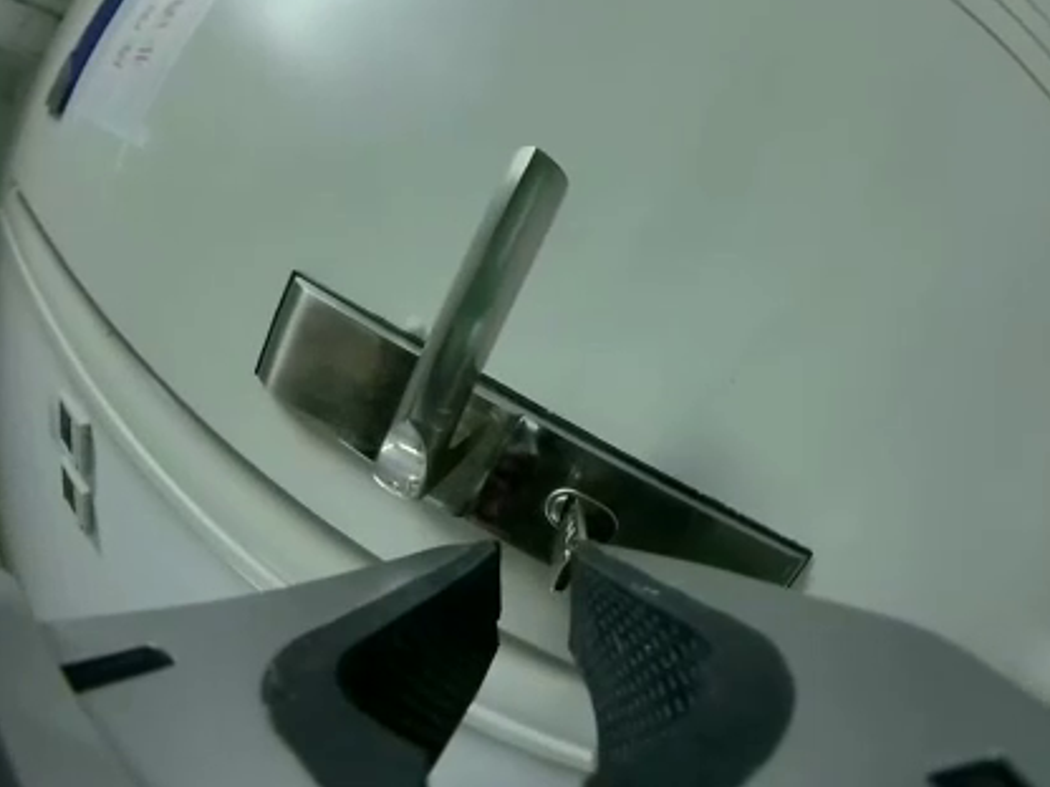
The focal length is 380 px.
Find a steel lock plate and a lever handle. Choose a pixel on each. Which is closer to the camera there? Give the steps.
Steel lock plate: pixel (702, 515), depth ≈ 16.8 cm
Lever handle: pixel (490, 286), depth ≈ 11.7 cm
Compare the depths: 11.7 < 16.8
Answer: lever handle
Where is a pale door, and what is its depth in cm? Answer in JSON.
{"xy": [793, 84], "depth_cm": 16.0}
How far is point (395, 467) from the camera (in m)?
0.127
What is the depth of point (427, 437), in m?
0.124
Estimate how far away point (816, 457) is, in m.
0.165
